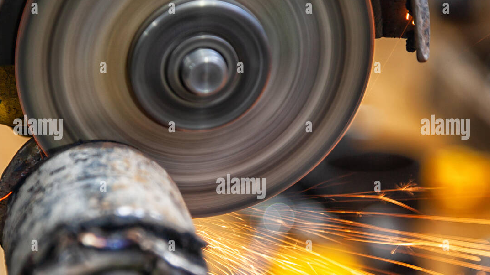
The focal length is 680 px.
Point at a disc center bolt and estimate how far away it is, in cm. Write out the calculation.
Pixel: (204, 72)
Endpoints: (190, 51), (217, 91)
Size in pixels = sqrt((217 - 190)**2 + (91 - 51)**2) = 48 px
Real size ~ 1.6 cm
Distance = focal length * real size / size in pixels = 680 * 1.6 / 48 = 22.7 cm
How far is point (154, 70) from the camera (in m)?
0.224
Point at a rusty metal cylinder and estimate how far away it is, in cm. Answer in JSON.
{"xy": [102, 264], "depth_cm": 17.6}
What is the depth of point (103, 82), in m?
0.227
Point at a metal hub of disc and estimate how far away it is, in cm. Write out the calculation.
Pixel: (199, 63)
Endpoints: (134, 94), (264, 32)
Size in pixels = sqrt((264 - 134)**2 + (94 - 32)**2) = 144 px
Real size ~ 4.7 cm
Distance = focal length * real size / size in pixels = 680 * 4.7 / 144 = 22.2 cm
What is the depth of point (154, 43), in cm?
22.1
